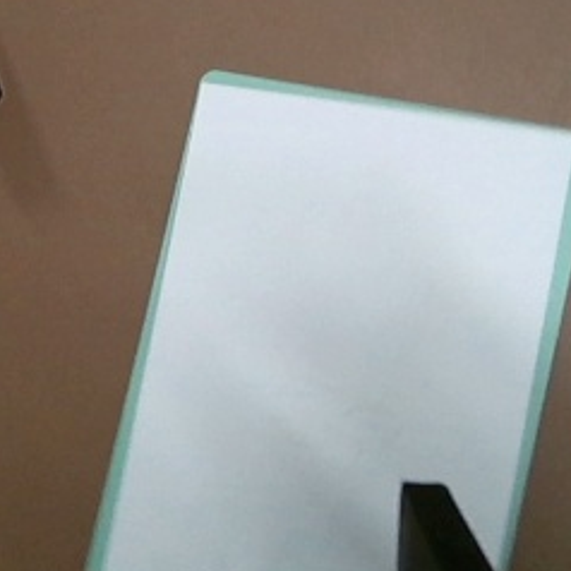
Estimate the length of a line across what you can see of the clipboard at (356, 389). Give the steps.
Physical size ≈ 22.0 cm
Endpoints: (142, 339), (534, 431)
Apparent size = √((534 - 142)² + (431 - 339)²) = 403 px
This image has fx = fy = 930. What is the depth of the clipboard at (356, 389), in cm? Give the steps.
Depth = focal length · physical size / apparent size = 930 · 22.0 / 403 = 50.8 cm
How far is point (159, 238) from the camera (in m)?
0.554
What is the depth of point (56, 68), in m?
0.595
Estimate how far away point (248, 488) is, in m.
0.512
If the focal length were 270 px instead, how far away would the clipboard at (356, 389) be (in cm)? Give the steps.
Depth = focal length · physical size / apparent size = 270 · 22.0 / 403 = 14.7 cm
